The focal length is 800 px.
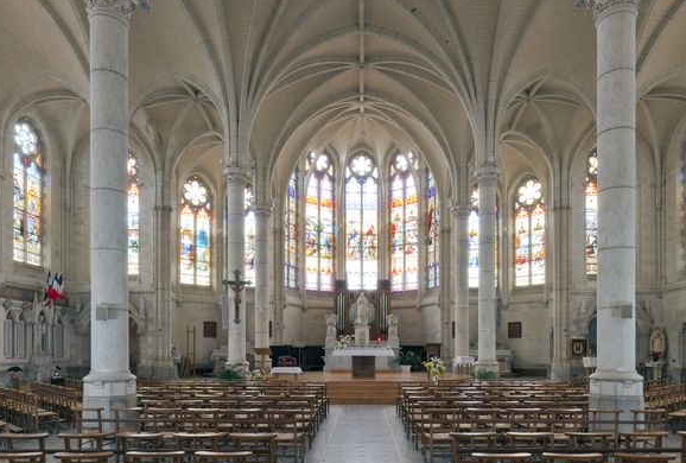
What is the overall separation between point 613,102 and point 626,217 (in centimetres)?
231

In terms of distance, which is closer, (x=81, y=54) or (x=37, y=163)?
(x=81, y=54)

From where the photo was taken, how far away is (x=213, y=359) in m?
44.4

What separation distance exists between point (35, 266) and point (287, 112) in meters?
14.0

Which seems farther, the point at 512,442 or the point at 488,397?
the point at 488,397

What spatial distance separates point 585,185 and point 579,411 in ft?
95.7

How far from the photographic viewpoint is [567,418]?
1548 cm

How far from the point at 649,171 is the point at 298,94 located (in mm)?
17777

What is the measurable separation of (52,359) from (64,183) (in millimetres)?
8210

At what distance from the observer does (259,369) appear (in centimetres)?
3218

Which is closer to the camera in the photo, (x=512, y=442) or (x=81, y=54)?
(x=512, y=442)

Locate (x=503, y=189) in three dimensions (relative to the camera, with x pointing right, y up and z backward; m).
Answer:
(9.54, 2.50, -47.20)

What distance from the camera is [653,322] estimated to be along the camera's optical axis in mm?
38963

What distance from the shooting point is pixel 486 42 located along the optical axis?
29.6 meters

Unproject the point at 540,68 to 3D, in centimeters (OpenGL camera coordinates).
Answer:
(777, 641, -3109)

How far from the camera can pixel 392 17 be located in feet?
107

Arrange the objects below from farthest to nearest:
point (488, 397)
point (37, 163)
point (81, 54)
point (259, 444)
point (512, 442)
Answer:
point (37, 163)
point (81, 54)
point (488, 397)
point (259, 444)
point (512, 442)

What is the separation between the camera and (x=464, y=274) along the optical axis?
122 feet

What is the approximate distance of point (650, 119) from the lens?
3710 cm

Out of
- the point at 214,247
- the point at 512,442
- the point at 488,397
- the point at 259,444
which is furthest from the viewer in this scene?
the point at 214,247

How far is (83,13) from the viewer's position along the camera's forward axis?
25255 millimetres

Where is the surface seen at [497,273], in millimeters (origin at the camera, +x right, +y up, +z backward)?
(9098, -2471, -46901)

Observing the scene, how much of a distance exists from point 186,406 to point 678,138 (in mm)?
28742
